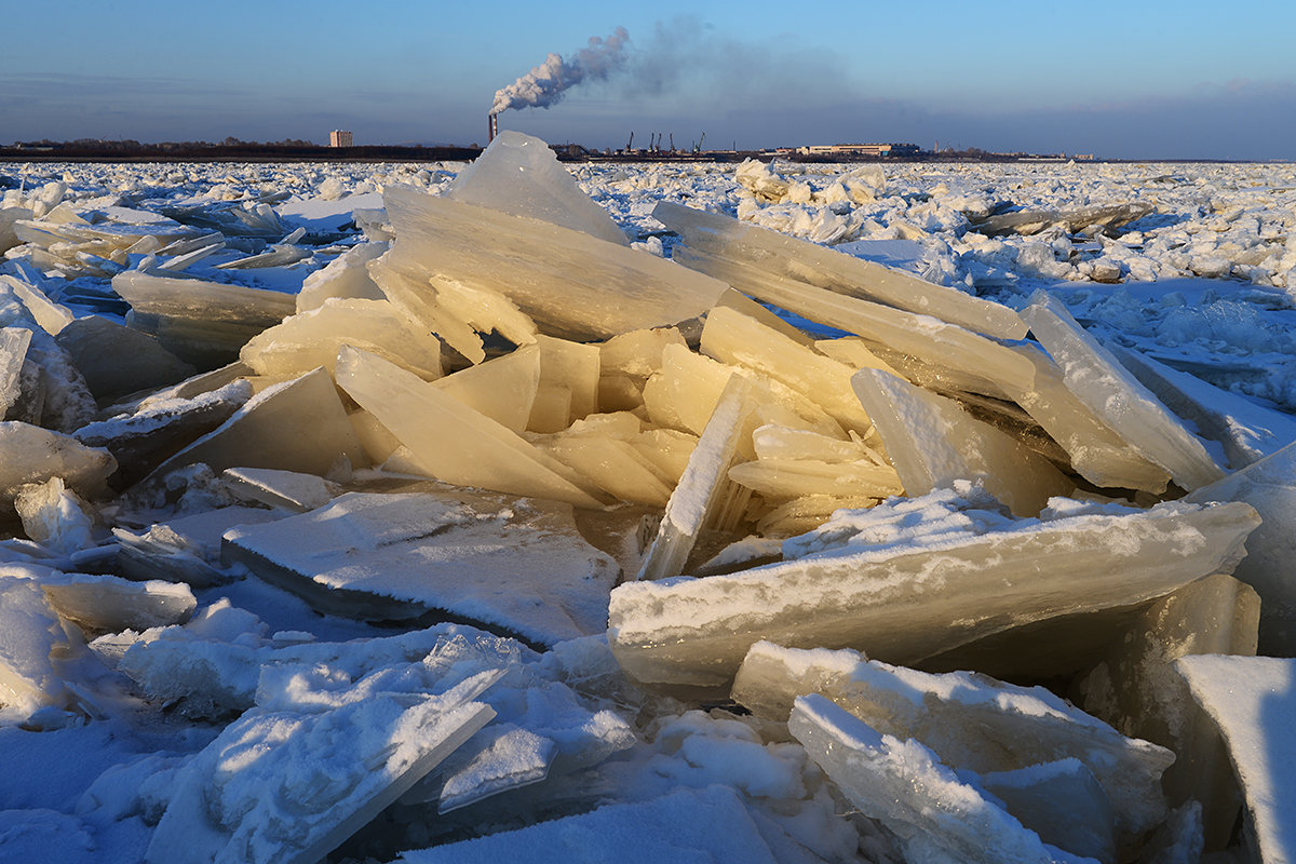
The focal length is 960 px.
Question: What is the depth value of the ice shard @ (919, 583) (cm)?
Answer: 200.1

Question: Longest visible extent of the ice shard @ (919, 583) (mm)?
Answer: 1400

